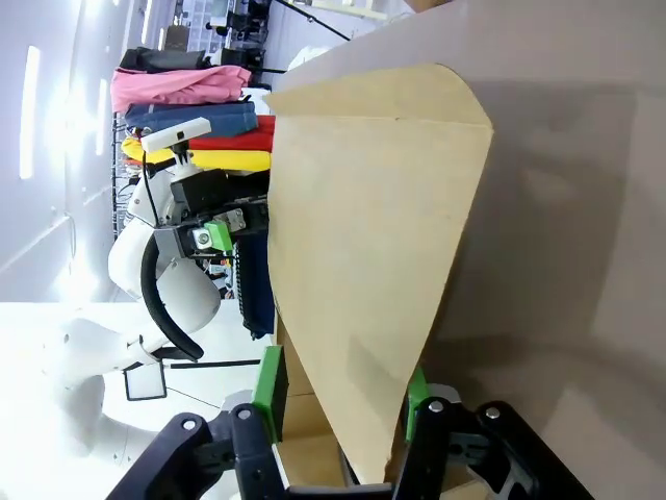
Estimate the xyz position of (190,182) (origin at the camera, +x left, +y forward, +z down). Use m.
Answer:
(0.148, 0.368, -0.077)

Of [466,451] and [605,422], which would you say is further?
[605,422]

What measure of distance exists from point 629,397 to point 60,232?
4.261m

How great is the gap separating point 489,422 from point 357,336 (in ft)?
0.298

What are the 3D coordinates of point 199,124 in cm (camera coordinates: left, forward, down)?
(14.4, 37.0, -14.2)

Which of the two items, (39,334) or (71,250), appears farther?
(71,250)

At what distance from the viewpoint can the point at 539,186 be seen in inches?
6.48

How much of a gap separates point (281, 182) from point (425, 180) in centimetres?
21.5

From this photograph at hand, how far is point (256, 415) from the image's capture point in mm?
104

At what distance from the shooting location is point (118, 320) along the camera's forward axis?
63.94 inches

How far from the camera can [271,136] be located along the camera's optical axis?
5.471 ft

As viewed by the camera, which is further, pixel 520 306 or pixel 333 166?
pixel 333 166

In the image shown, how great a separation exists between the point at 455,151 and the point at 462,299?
131 mm

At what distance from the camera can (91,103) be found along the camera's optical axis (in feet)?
12.442

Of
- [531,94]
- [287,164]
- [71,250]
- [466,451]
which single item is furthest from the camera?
[71,250]

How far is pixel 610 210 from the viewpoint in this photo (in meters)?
0.127

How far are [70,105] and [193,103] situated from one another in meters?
2.755

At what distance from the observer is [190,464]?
91 millimetres

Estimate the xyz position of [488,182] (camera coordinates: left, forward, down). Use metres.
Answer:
(-0.088, 0.200, -0.043)

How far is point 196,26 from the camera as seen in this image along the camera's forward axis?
18.421 ft

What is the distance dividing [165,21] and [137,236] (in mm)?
7289

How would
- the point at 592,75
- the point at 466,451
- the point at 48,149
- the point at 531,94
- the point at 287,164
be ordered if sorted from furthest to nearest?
the point at 48,149 → the point at 287,164 → the point at 531,94 → the point at 592,75 → the point at 466,451

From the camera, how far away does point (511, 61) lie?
170 millimetres
